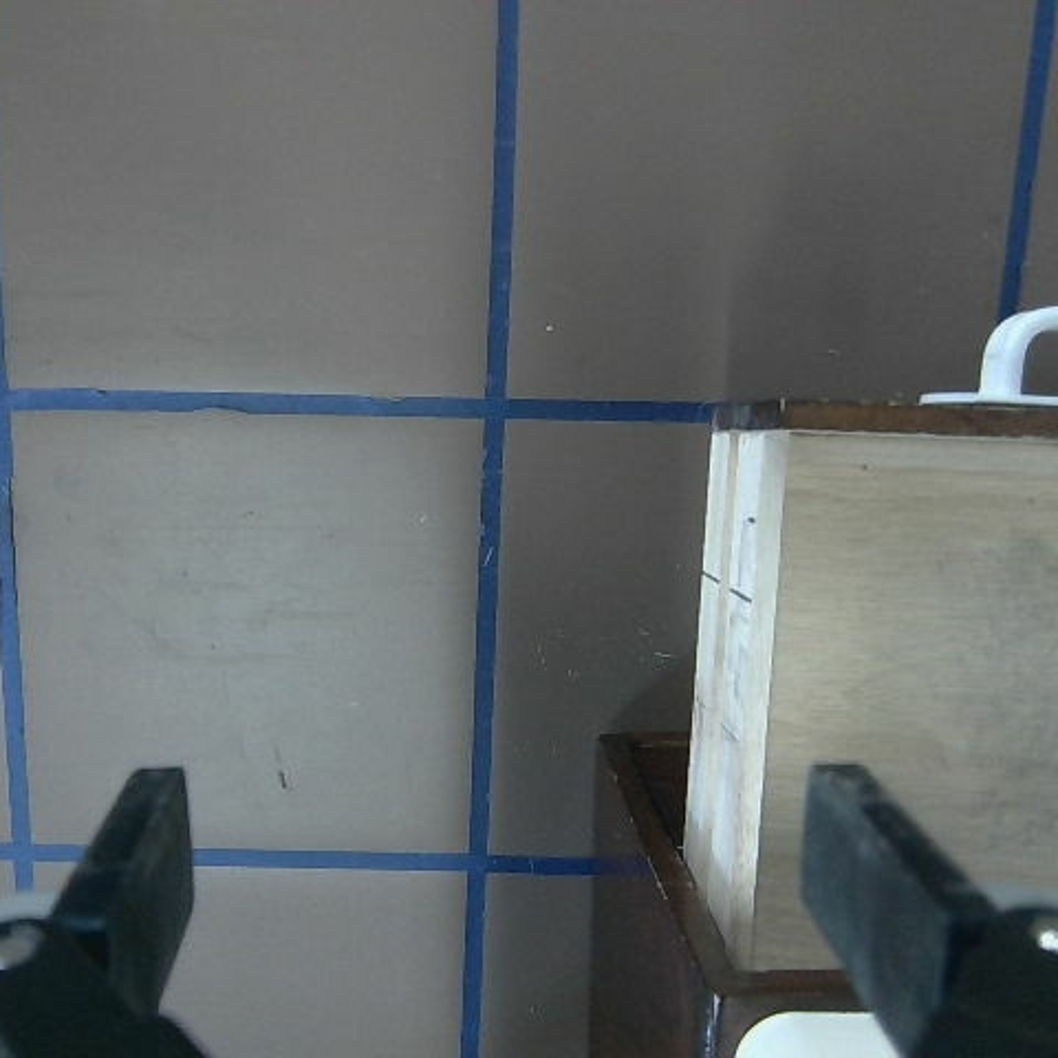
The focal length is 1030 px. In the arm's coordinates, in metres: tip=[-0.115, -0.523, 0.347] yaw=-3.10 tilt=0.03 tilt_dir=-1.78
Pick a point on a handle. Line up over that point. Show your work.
Handle: at (1006, 353)
Where the gripper would land: (457, 483)
Gap right in the picture ≈ 0.218 m
Gap up in the picture ≈ 0.060 m
Picture right, in the arm's axes = (cos(yaw), sin(yaw)) = (cos(-3.10), sin(-3.10)) = (-0.999, -0.042)
Picture up, in the arm's axes = (-sin(yaw), cos(yaw)) = (0.042, -0.999)
Move = gap right · picture right + gap up · picture up = 0.218 · (-0.999, -0.042) + 0.060 · (0.042, -0.999) = (-0.215, -0.069) m
Target = tip + move = (-0.115, -0.523) + (-0.215, -0.069) = (-0.330, -0.592) m
Distance to move = √((-0.215)² + (-0.069)²) = 0.226 m
Already lined up (within 0.02 m)? 0.226 ≥ 0.02, so no
